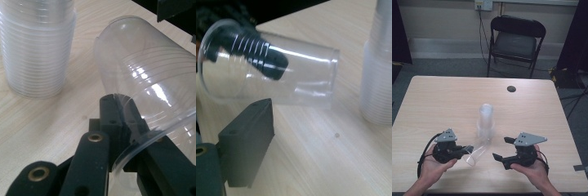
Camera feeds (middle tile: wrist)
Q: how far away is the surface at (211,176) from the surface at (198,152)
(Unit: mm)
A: 17 mm
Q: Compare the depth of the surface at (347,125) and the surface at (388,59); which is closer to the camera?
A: the surface at (388,59)
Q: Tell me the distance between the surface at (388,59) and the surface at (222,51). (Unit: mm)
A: 140 mm
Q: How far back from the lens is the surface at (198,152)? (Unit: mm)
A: 68 mm
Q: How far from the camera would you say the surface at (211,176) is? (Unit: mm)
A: 54 mm
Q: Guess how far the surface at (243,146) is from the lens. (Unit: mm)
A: 68 mm
